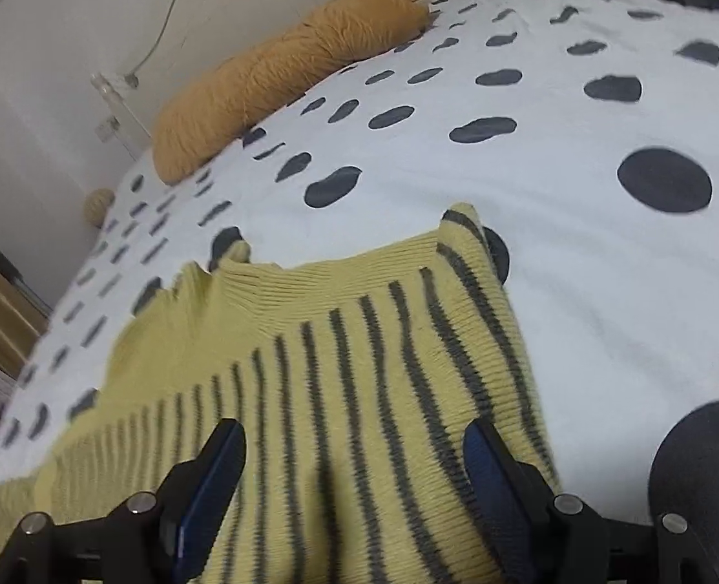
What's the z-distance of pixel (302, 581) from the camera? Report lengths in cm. 12.0 cm
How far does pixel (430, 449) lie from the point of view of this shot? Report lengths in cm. 13.5 cm
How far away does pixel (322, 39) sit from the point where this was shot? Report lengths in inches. 31.1 in
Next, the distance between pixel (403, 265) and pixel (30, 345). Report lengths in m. 1.981 m
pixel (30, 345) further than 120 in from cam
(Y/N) N
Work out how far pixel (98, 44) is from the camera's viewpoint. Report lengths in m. 1.172 m
